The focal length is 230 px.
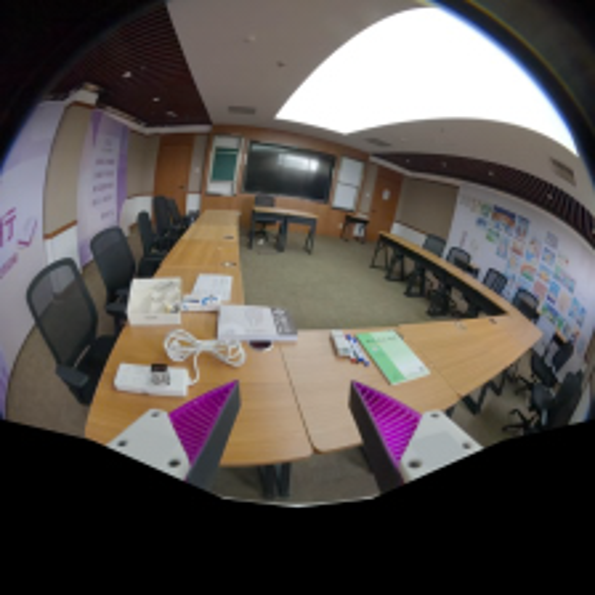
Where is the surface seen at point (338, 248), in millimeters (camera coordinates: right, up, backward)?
(960, 1136, -5347)

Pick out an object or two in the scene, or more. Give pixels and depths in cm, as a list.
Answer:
- green-and-white booklet (397, 357): 81.1 cm
- white box (155, 298): 75.3 cm
- long light-brown wooden conference table (320, 367): 72.4 cm
- dark screen (280, 171): 514.7 cm

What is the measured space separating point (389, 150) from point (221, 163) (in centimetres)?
395.7

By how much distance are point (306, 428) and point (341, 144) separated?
641.2 centimetres

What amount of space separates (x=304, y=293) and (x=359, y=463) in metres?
2.113

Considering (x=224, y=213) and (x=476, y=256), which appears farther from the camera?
(x=476, y=256)

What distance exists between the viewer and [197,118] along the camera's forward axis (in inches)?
138.15

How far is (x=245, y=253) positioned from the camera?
151.87 inches

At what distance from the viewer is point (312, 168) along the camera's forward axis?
5.313m

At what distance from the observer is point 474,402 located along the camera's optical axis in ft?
4.889

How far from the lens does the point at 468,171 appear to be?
10.477ft

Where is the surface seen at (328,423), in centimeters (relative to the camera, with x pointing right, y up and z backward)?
(7.8, -32.8, -53.4)

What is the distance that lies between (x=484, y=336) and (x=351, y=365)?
3.603 feet

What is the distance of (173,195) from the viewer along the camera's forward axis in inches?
187.85

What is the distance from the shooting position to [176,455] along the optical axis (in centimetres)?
6.3

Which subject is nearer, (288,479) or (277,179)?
(288,479)

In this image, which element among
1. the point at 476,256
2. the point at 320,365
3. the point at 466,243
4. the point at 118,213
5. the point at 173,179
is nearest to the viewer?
the point at 320,365

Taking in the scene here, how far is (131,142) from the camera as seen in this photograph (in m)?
2.953
